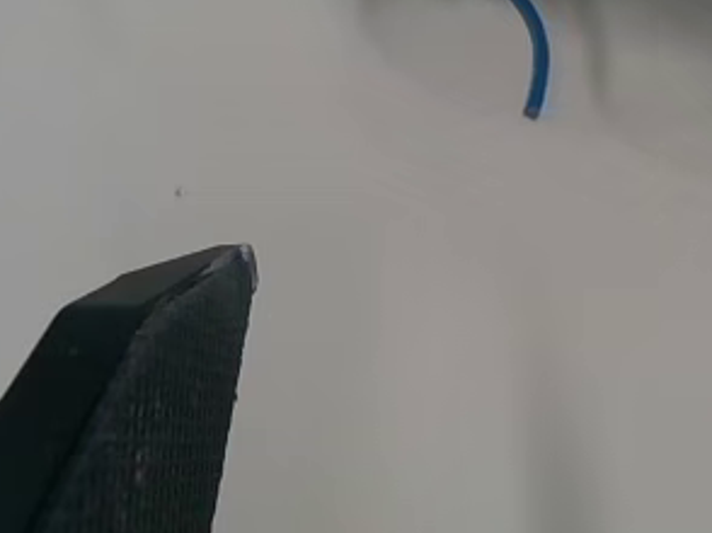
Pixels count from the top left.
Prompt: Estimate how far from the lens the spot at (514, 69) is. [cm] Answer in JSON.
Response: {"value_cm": 32.8}

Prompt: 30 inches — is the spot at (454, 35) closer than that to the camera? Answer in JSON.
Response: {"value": true}

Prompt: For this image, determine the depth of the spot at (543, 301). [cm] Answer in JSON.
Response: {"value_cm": 24.7}

